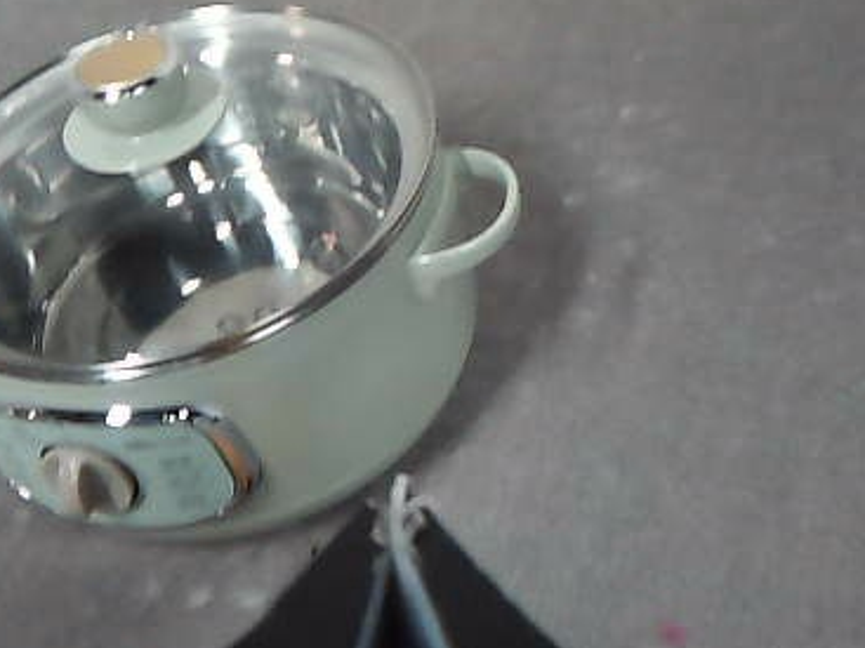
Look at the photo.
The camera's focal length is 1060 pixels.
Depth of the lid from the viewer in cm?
Approx. 53.8cm.
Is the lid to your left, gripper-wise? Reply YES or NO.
YES.
